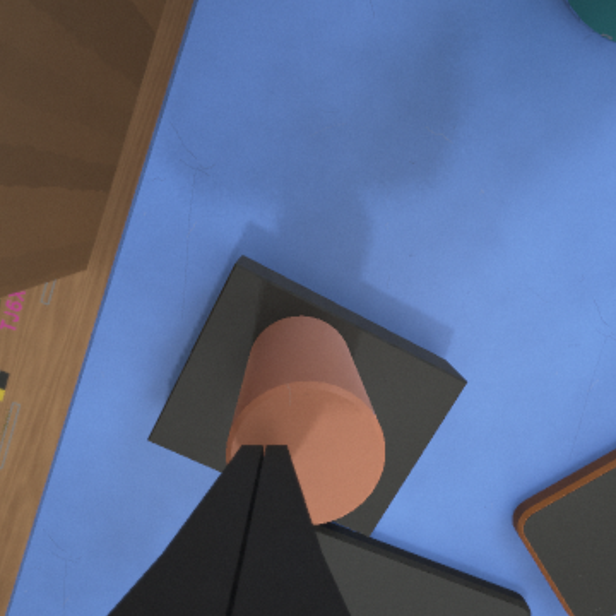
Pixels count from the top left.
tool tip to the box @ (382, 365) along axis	7 cm
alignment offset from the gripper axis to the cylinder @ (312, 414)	Right 1 cm and up 1 cm
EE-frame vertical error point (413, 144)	Up 7 cm
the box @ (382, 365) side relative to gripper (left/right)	Right
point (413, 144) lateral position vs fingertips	Right 5 cm
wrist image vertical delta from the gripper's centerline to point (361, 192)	Up 6 cm
